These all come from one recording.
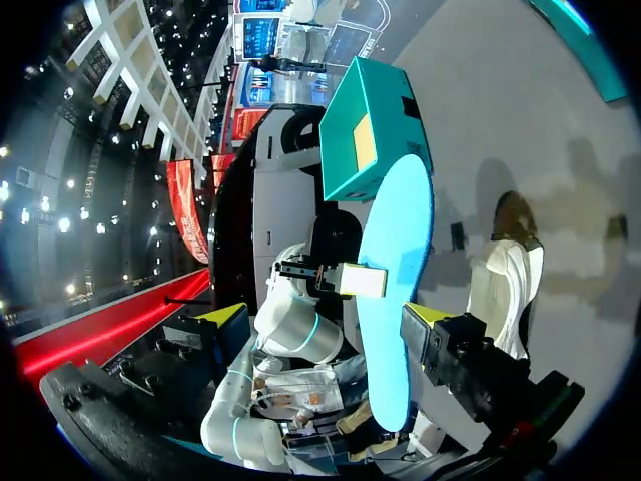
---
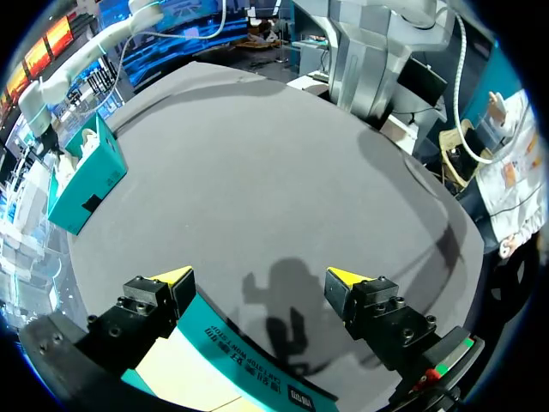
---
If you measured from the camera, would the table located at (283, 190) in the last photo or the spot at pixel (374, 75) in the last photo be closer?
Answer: the table located at (283, 190) in the last photo
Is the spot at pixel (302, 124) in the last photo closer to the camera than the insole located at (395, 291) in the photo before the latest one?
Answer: no
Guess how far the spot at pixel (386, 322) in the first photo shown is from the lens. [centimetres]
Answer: ~14.6 cm
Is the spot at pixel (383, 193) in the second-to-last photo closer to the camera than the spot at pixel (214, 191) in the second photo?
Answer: yes
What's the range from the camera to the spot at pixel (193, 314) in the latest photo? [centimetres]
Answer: ~20.2 cm
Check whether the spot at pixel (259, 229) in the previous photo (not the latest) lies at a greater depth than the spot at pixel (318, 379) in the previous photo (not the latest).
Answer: yes
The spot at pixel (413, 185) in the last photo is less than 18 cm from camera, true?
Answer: no
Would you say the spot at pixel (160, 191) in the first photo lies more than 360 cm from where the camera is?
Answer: yes
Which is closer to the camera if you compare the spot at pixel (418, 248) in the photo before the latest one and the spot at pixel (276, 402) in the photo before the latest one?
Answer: the spot at pixel (418, 248) in the photo before the latest one
